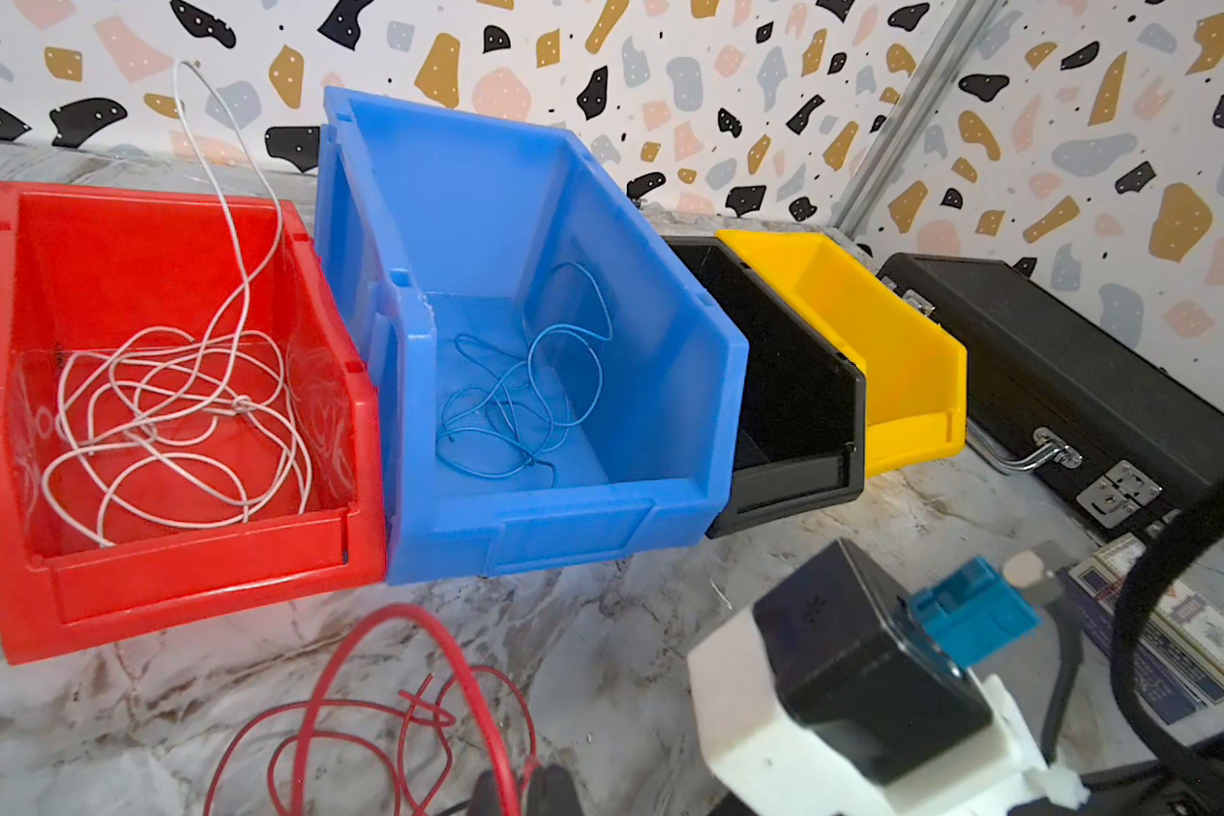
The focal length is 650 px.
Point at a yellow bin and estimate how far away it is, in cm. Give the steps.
Location: (911, 362)
Opposite edges: (804, 233), (942, 457)
Span in the image = √((942 - 804)² + (457 - 233)²) = 263 px
Real span ≈ 18.2 cm
Depth = focal length × real span / span in the image = 650 × 18.2 / 263 = 45.0 cm
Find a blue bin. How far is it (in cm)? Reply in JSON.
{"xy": [460, 204], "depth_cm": 39.3}
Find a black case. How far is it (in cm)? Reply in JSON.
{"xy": [1053, 374], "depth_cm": 48.9}
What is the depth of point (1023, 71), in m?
0.67
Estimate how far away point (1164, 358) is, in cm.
58.8
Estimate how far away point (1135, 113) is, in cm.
59.4
